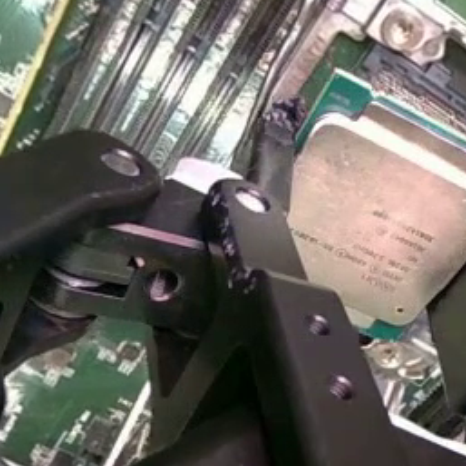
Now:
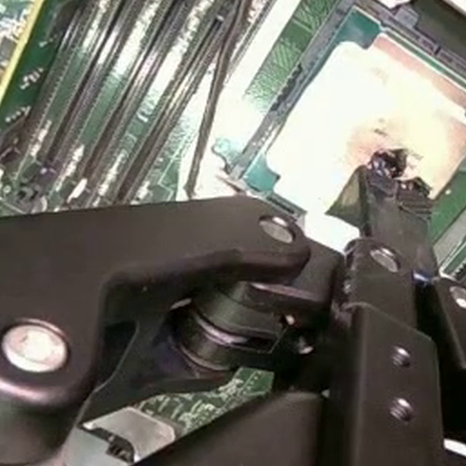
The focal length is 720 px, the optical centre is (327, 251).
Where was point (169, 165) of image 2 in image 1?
hidden
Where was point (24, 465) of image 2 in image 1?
on the gripper
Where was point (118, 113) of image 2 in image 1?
hidden
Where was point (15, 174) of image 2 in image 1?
hidden
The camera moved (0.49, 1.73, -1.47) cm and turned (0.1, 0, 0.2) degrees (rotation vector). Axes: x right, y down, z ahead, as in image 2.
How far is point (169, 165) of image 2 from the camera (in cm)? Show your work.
Same point in image 1: hidden, so can't triangulate
Depth by eye ≈ 19.1 cm
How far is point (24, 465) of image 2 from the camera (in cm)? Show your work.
Same point in image 1: it moves with the camera, so can't triangulate
Depth by eye ≈ 6.8 cm
